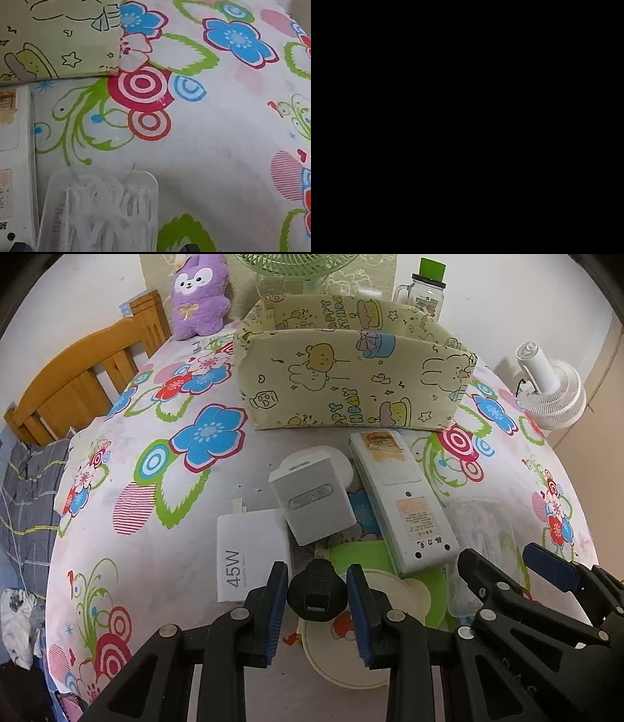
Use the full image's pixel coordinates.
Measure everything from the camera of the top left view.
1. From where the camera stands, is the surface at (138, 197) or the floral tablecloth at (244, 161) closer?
The surface at (138, 197), it seems.
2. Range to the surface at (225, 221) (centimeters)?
About 15.7 cm.
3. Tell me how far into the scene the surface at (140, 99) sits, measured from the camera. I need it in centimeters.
I'd say 20.7 cm.
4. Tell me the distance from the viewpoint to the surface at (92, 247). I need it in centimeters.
The surface at (92, 247) sits about 12.4 cm away.
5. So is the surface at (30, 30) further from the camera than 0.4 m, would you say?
no
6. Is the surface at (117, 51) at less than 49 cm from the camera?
yes
